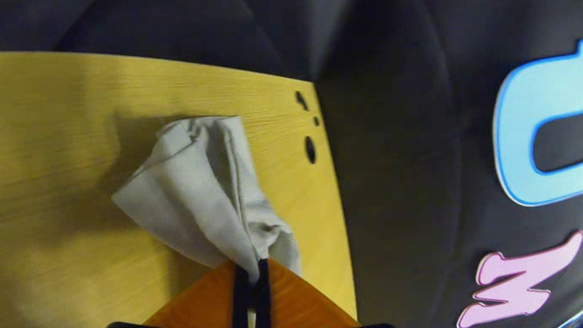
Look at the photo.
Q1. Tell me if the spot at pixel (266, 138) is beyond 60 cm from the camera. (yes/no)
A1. No.

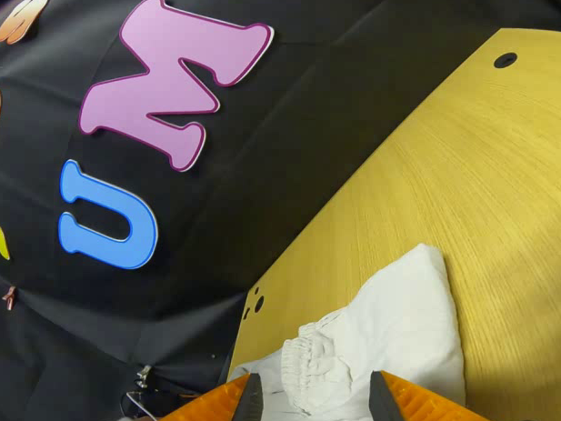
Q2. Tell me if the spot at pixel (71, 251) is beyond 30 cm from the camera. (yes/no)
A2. Yes.

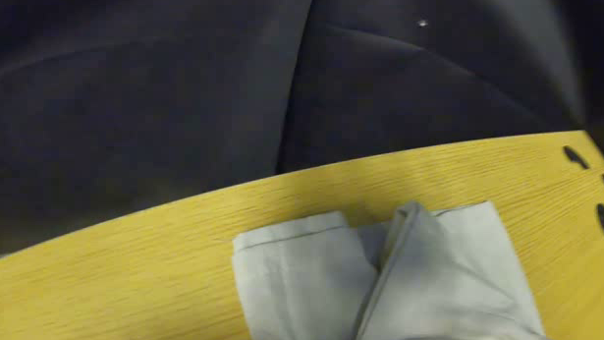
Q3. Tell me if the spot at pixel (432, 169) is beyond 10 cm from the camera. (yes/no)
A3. Yes.

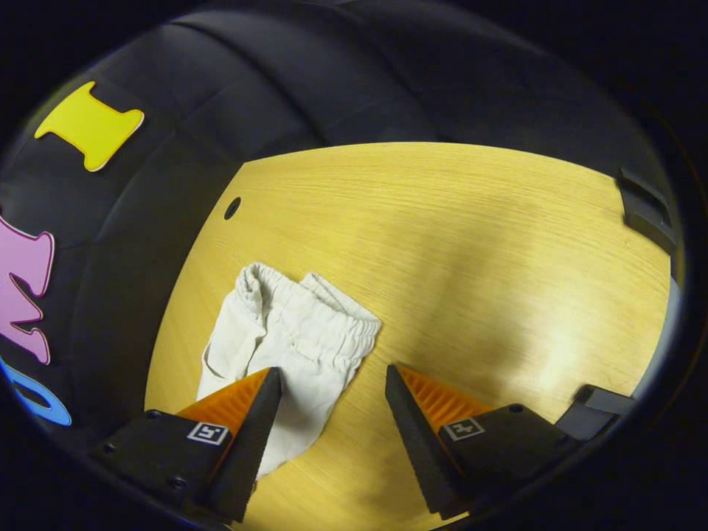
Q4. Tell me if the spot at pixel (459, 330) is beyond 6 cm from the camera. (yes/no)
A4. Yes.

